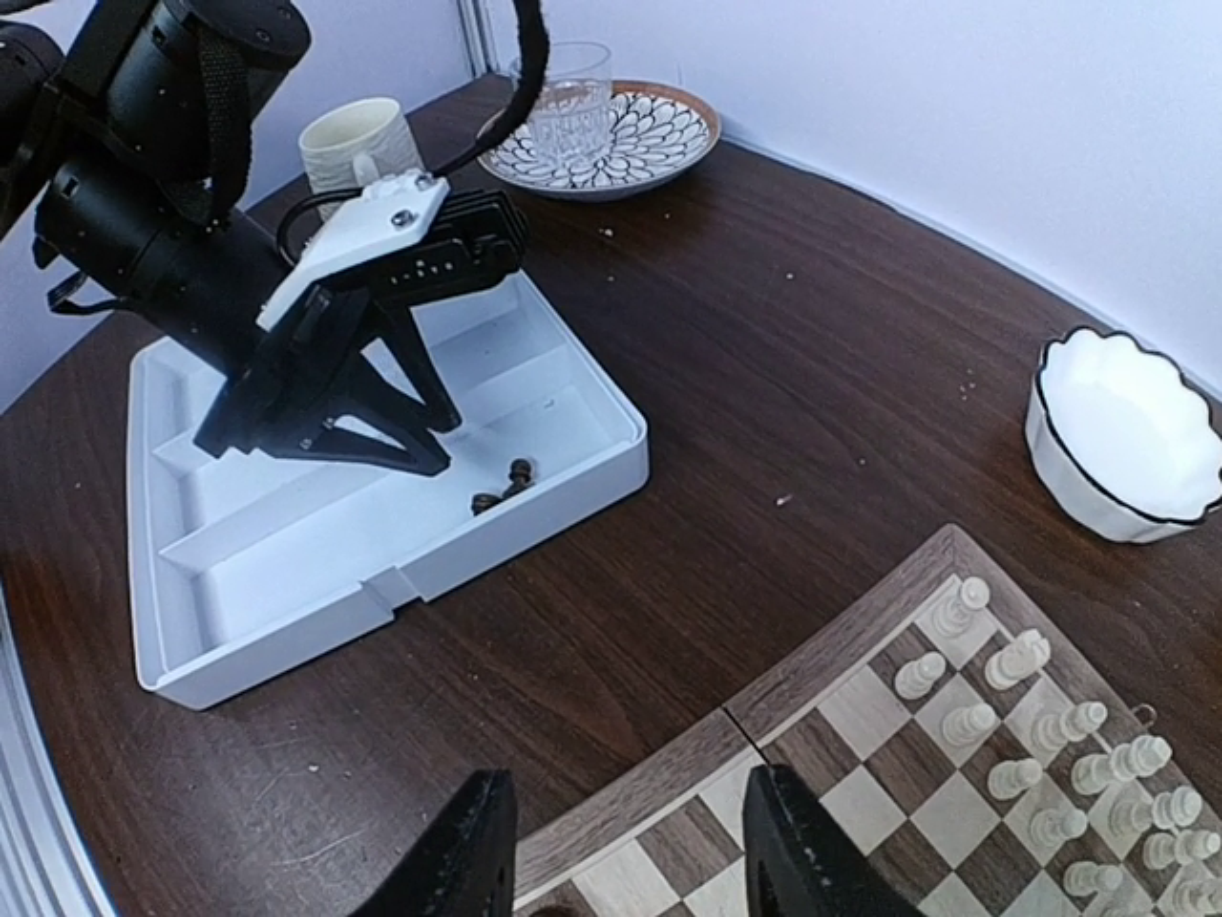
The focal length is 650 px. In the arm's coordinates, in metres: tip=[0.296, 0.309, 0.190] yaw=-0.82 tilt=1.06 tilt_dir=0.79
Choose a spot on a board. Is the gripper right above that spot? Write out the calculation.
Board: at (652, 849)
Where the gripper would land: (661, 843)
Offset right in the picture ~ -0.004 m
Offset up in the picture ~ -0.002 m
Picture right, in the arm's axes = (cos(yaw), sin(yaw)) = (cos(-0.82), sin(-0.82)) = (0.682, -0.731)
Picture up, in the arm's axes = (-sin(yaw), cos(yaw)) = (0.731, 0.682)
Move = offset right * picture right + offset up * picture up = -0.004 * (0.682, -0.731) + (-0.002) * (0.731, 0.682) = (-0.004, 0.002) m
Target = tip + move = (0.296, 0.309) + (-0.004, 0.002) = (0.292, 0.311) m
Distance to move = sqrt((-0.004)**2 + 0.002**2) = 0.004 m
Lined up (within 0.02 m)? 0.004 < 0.02, so yes
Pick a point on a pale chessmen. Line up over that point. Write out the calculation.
Pale chessmen: at (1028, 654)
Where the gripper would land: (661, 843)
Offset right in the picture ~ 0.148 m
Offset up in the picture ~ 0.051 m
Picture right, in the arm's axes = (cos(yaw), sin(yaw)) = (cos(-0.82), sin(-0.82)) = (0.682, -0.731)
Picture up, in the arm's axes = (-sin(yaw), cos(yaw)) = (0.731, 0.682)
Move = offset right * picture right + offset up * picture up = 0.148 * (0.682, -0.731) + 0.051 * (0.731, 0.682) = (0.138, -0.073) m
Target = tip + move = (0.296, 0.309) + (0.138, -0.073) = (0.434, 0.236) m
Distance to move = sqrt(0.138**2 + (-0.073)**2) = 0.156 m
Lined up before moving (within 0.02 m)? 0.156 >= 0.02, so no
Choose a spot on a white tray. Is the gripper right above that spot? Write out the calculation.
White tray: at (270, 562)
Where the gripper would land: (661, 843)
Offset right in the picture ~ -0.209 m
Offset up in the picture ~ 0.135 m
Picture right, in the arm's axes = (cos(yaw), sin(yaw)) = (cos(-0.82), sin(-0.82)) = (0.682, -0.731)
Picture up, in the arm's axes = (-sin(yaw), cos(yaw)) = (0.731, 0.682)
Move = offset right * picture right + offset up * picture up = -0.209 * (0.682, -0.731) + 0.135 * (0.731, 0.682) = (-0.044, 0.245) m
Target = tip + move = (0.296, 0.309) + (-0.044, 0.245) = (0.252, 0.554) m
Distance to move = sqrt((-0.044)**2 + 0.245**2) = 0.249 m
Lined up (within 0.02 m)? 0.249 >= 0.02, so no
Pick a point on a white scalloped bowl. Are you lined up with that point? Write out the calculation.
White scalloped bowl: at (1127, 447)
Where the gripper would land: (661, 843)
Offset right in the picture ~ 0.299 m
Offset up in the picture ~ 0.178 m
Picture right, in the arm's axes = (cos(yaw), sin(yaw)) = (cos(-0.82), sin(-0.82)) = (0.682, -0.731)
Picture up, in the arm's axes = (-sin(yaw), cos(yaw)) = (0.731, 0.682)
Move = offset right * picture right + offset up * picture up = 0.299 * (0.682, -0.731) + 0.178 * (0.731, 0.682) = (0.334, -0.097) m
Target = tip + move = (0.296, 0.309) + (0.334, -0.097) = (0.630, 0.212) m
Distance to move = sqrt(0.334**2 + (-0.097)**2) = 0.348 m
Lined up (within 0.02 m)? 0.348 >= 0.02, so no
